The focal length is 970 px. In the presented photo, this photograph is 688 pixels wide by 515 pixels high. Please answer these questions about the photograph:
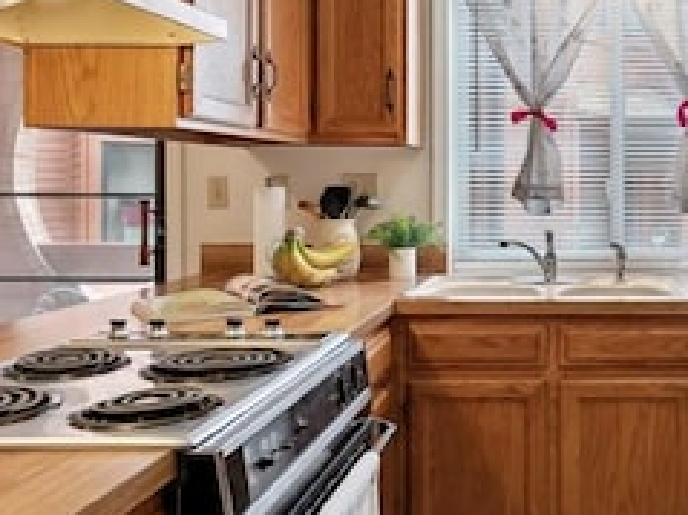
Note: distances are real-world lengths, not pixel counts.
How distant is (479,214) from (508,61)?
1.73ft

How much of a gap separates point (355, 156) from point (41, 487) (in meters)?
2.27

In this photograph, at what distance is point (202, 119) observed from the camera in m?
2.27

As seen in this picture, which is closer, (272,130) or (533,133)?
(272,130)

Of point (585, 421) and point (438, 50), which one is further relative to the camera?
point (438, 50)

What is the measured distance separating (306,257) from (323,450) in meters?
1.15

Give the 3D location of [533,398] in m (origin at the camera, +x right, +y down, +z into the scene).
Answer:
(0.52, 0.39, 2.64)

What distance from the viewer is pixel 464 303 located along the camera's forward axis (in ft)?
8.66

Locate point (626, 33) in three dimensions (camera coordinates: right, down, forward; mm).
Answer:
(942, -757, 3129)

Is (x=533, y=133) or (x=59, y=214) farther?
(x=59, y=214)

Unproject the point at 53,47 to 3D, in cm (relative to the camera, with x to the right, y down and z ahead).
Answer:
(-60, -46, 227)

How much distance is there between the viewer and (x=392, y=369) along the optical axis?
105 inches

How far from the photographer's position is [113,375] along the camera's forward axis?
1.76m

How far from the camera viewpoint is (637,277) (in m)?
3.12

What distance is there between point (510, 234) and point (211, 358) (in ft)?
5.54

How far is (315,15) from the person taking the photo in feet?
9.87

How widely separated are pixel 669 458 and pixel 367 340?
892 millimetres

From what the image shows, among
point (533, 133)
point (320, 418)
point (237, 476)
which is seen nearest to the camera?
point (237, 476)

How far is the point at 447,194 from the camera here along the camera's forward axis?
327 cm

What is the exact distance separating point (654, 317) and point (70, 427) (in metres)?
1.65

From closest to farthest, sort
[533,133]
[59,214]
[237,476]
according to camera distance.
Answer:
1. [237,476]
2. [533,133]
3. [59,214]

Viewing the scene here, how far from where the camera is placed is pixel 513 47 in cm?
319

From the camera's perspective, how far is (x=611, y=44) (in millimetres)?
3147
